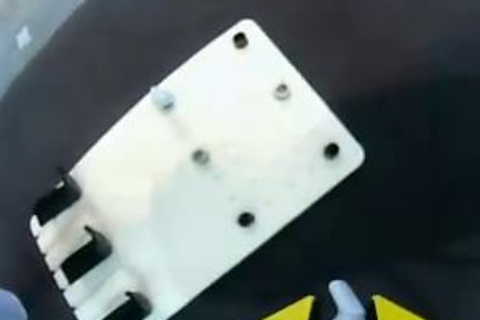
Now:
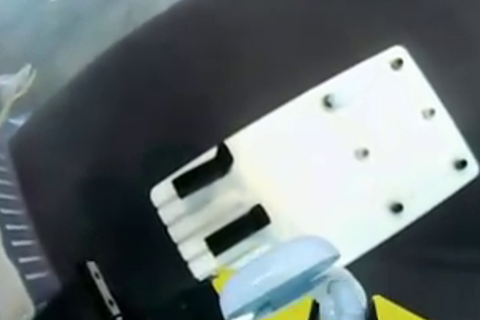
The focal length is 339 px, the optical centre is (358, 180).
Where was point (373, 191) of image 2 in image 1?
[218, 202]
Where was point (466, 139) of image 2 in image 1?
[340, 116]
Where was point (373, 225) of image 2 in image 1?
[223, 243]
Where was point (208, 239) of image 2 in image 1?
[63, 266]
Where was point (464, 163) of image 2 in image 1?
[335, 148]
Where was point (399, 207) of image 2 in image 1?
[249, 218]
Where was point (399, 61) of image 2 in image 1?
[241, 36]
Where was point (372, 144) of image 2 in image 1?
[212, 143]
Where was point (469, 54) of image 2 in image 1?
[345, 11]
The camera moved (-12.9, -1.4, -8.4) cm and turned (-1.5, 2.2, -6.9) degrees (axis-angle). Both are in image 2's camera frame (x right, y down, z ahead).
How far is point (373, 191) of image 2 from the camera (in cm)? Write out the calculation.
In image 1: (218, 202)
Lens distortion: too large to triangulate
Depth ~ 31.8 cm
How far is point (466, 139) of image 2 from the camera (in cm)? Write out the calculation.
In image 1: (340, 116)
Lens distortion: too large to triangulate
Depth ~ 34.1 cm
